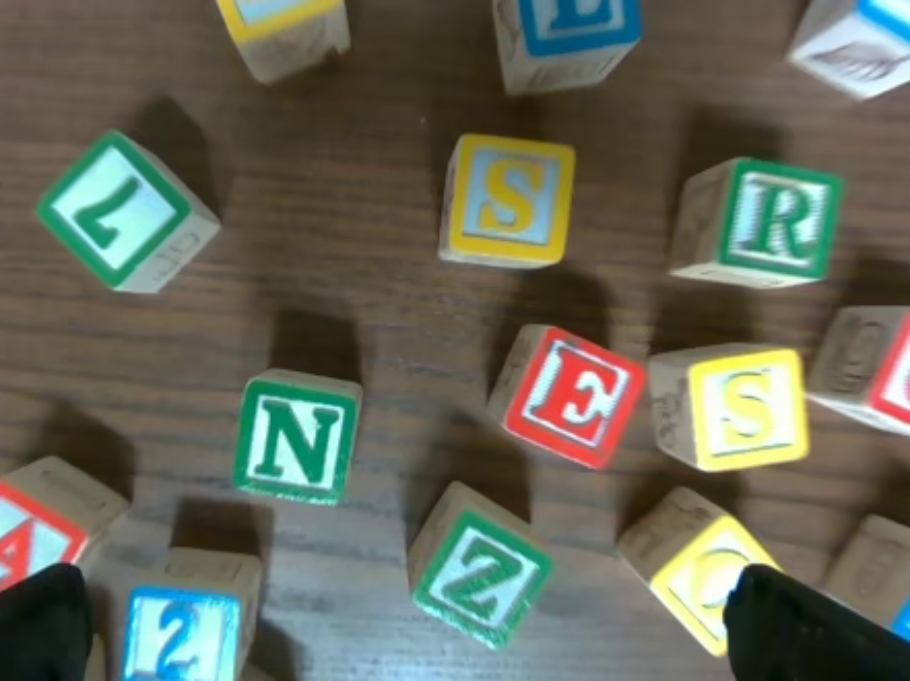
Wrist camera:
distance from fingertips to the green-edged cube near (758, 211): 14cm.
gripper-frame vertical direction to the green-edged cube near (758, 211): Up.
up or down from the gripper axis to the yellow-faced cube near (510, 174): Up.
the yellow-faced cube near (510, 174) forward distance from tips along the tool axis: 10cm.
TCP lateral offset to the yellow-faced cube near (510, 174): 3cm right.
